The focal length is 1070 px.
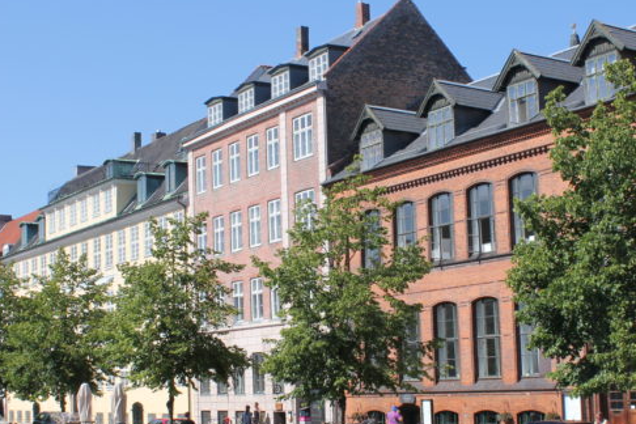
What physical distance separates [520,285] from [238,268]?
20641 mm

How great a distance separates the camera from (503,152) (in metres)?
40.9

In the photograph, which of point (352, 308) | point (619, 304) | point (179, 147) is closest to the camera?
point (619, 304)

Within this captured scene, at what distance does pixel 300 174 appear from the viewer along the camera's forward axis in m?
51.3

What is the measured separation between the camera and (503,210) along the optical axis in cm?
4094

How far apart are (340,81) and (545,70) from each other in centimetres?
1330

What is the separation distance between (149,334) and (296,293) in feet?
31.9

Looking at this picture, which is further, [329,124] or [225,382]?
[329,124]

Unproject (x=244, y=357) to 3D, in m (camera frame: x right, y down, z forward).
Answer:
(-2.82, 5.56, 40.49)

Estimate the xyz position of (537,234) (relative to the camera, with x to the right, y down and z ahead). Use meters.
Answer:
(4.70, 0.49, 22.80)

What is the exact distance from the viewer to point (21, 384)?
49.9 m

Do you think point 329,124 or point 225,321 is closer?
point 225,321

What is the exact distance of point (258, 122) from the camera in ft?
180

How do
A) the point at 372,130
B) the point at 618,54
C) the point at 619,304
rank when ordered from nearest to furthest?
1. the point at 619,304
2. the point at 618,54
3. the point at 372,130

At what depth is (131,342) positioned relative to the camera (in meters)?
38.0

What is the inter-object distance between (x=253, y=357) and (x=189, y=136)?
84.8ft

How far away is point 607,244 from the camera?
20.9 m

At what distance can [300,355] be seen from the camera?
29.4 meters

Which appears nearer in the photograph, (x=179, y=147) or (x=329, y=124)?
(x=329, y=124)

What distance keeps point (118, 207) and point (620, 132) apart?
168ft

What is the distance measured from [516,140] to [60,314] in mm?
22852

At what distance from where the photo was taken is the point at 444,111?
44.3 metres

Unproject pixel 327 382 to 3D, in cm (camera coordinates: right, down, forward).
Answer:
(28, 479, 2973)
